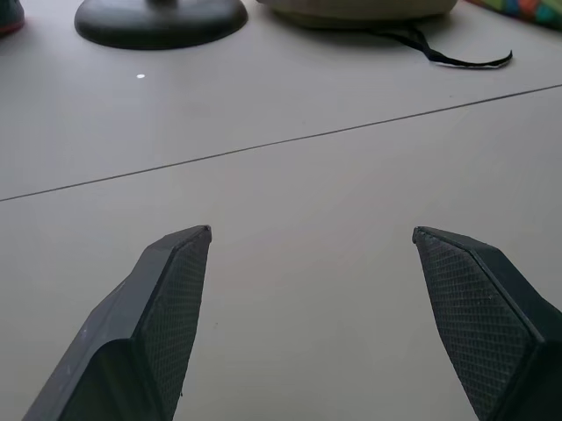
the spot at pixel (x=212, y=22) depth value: 27.6 centimeters
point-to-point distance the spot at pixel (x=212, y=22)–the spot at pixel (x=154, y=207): 19.4 centimeters
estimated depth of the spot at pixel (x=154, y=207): 15.3 centimeters
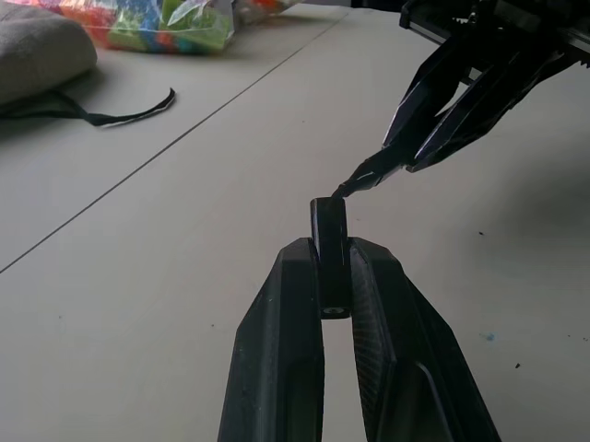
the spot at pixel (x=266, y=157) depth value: 22.0 centimeters
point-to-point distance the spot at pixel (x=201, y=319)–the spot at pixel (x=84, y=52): 27.4 centimeters
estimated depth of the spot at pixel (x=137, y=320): 13.3 centimeters
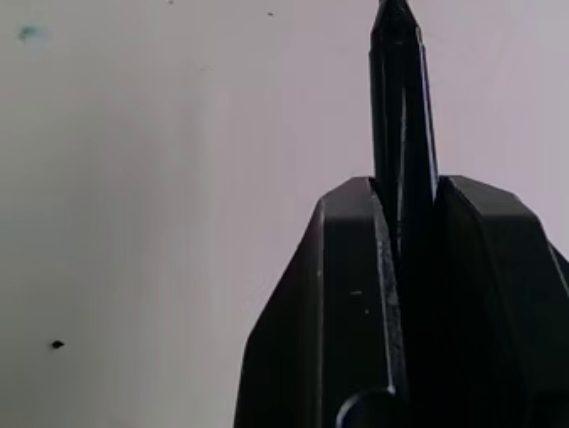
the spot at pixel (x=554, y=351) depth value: 6.0 centimeters
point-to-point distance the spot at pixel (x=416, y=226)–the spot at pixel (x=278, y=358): 3.0 centimeters
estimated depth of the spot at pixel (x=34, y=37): 13.3 centimeters
